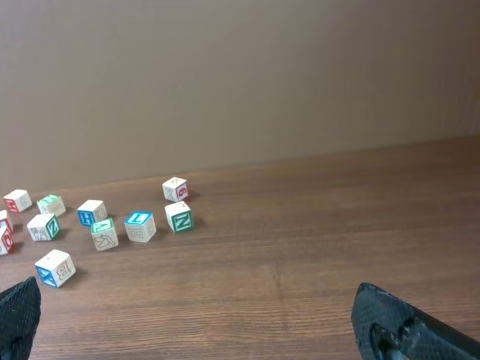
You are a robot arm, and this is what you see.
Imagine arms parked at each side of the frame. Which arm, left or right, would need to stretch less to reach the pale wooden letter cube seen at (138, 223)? left
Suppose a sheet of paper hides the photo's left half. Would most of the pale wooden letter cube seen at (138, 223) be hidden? yes
